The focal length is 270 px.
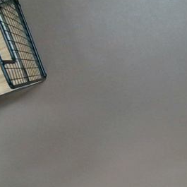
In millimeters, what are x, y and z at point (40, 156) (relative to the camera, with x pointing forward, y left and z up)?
(563, 109, -131)

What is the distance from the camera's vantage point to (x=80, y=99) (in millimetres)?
550

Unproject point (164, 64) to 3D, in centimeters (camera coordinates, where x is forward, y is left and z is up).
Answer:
(54.4, -14.2, 5.7)

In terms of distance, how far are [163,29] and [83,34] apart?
0.509 ft

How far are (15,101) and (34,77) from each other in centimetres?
9.1

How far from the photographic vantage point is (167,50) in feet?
1.77

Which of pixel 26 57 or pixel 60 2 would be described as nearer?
pixel 26 57

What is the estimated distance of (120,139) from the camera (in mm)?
560

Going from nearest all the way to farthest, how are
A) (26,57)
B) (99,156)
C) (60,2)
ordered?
(26,57) → (60,2) → (99,156)

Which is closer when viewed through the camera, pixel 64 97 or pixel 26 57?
pixel 26 57

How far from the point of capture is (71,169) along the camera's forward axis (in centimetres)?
56.7

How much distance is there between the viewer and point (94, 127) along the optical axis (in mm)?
557

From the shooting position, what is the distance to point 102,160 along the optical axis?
565 millimetres

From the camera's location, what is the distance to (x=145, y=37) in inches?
21.18

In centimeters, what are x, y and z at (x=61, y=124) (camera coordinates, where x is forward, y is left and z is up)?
(55.5, 6.4, -6.4)

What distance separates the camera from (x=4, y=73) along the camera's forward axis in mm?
301

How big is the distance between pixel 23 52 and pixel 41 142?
0.20 m

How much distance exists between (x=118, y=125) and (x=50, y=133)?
139mm

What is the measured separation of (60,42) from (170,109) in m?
0.26

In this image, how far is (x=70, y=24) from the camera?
0.53 metres

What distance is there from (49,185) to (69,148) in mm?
92

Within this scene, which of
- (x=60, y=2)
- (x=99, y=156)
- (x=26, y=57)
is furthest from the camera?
(x=99, y=156)
